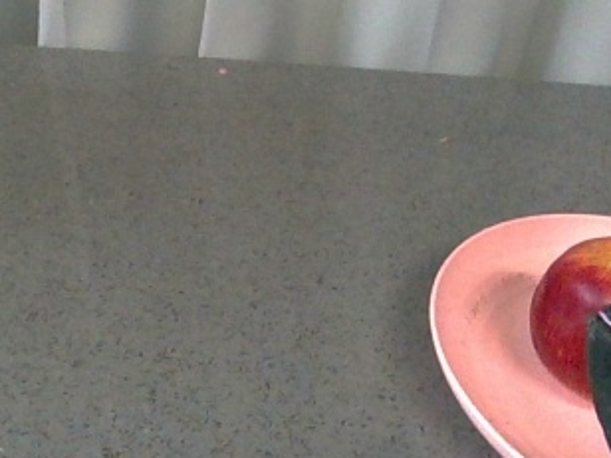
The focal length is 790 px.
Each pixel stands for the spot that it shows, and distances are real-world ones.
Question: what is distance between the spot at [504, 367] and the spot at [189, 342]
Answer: roughly 0.165 meters

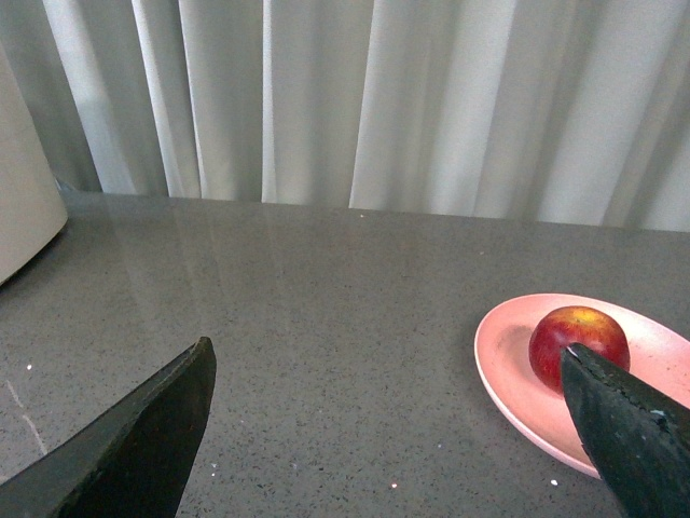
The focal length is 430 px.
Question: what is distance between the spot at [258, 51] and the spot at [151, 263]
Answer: roughly 0.350 meters

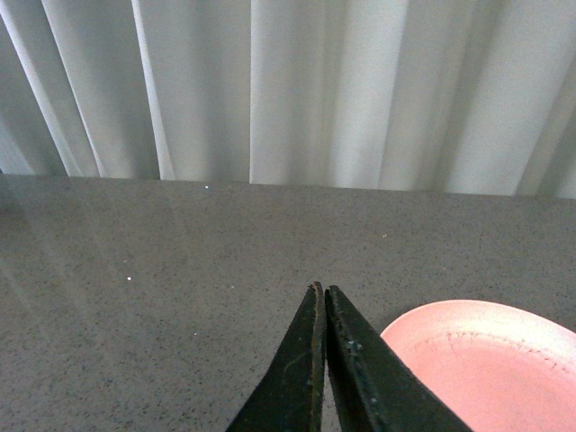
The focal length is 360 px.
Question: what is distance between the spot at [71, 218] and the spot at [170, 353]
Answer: roughly 0.321 meters

